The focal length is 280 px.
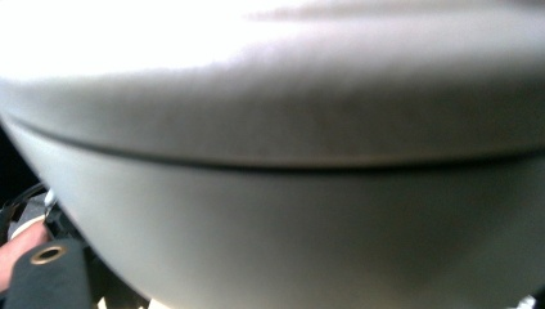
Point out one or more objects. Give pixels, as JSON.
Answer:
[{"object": "pale curved wall", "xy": [289, 213]}]

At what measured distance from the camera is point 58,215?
0.977 feet

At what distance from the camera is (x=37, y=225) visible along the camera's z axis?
0.954 feet
